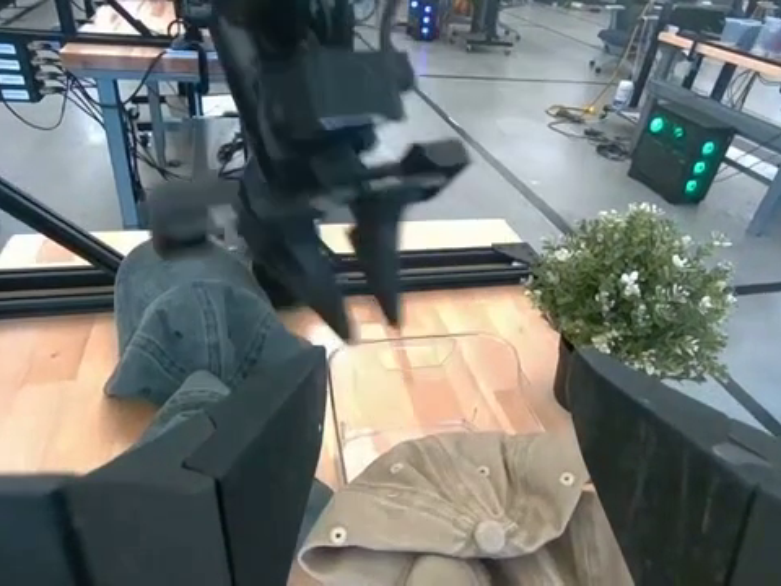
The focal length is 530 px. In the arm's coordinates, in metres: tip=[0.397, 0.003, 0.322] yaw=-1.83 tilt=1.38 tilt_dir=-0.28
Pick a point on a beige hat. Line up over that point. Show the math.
Beige hat: pixel (448, 513)
Going straight down, the gripper lands: below the picture
Gap right in the picture ≈ 0.030 m
Gap up in the picture ≈ 0.093 m
Picture right, in the arm's axes = (cos(yaw), sin(yaw)) = (cos(-1.83), sin(-1.83)) = (-0.256, -0.967)
Picture up, in the arm's axes = (-sin(yaw), cos(yaw)) = (0.967, -0.256)
Move = gap right × picture right + gap up × picture up = 0.030 × (-0.256, -0.967) + 0.093 × (0.967, -0.256) = (0.082, -0.053) m
Target = tip + move = (0.397, 0.003) + (0.082, -0.053) = (0.479, -0.050) m
Distance to move = √(0.082² + (-0.053)²) = 0.098 m
Lined up already (within 0.02 m)? 0.098 ≥ 0.02, so no
